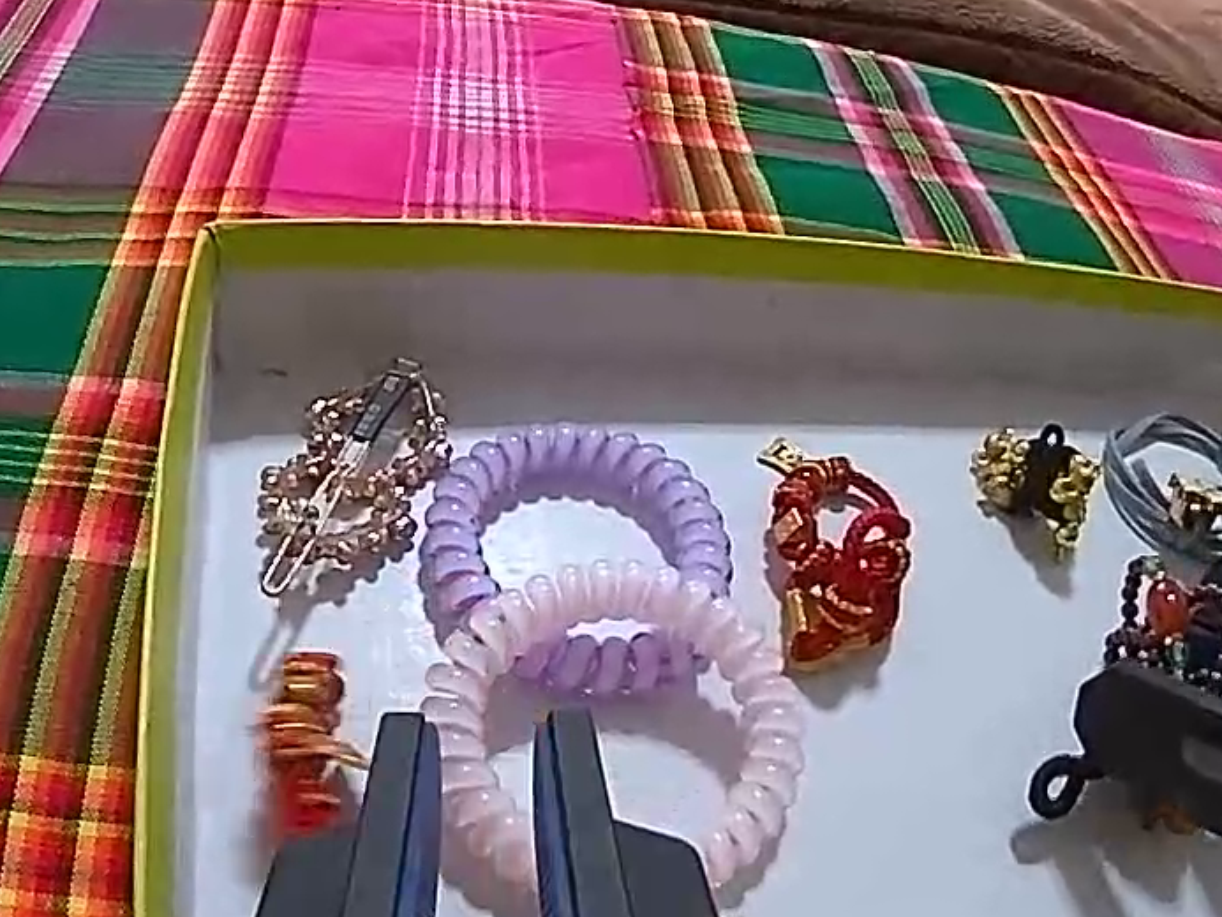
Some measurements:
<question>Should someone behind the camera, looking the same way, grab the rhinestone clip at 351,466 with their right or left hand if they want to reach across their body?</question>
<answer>right</answer>
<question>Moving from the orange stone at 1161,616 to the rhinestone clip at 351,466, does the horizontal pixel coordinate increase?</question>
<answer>no</answer>
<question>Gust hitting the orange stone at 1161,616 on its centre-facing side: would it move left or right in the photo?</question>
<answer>right</answer>
